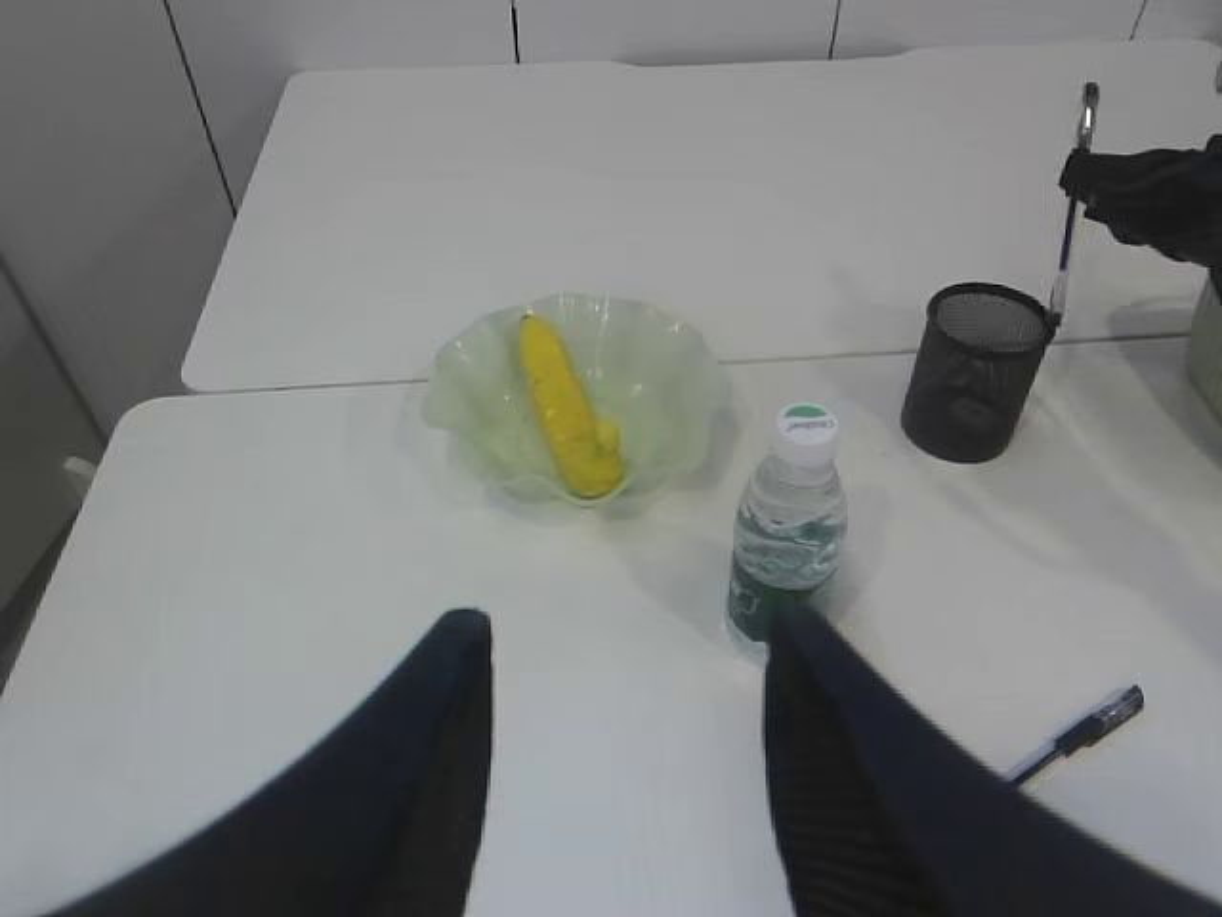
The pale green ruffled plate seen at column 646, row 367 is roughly 0.208 metres across.
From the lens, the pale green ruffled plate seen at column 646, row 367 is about 0.735 metres away.
